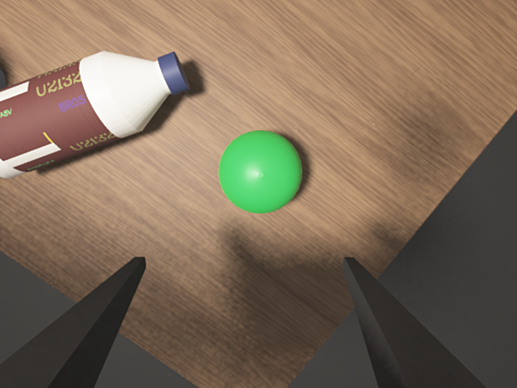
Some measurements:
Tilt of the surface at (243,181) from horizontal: 24°
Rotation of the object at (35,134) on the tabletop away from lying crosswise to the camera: 20°
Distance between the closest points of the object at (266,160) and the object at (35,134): 0.05 m
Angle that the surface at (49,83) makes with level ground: 30°
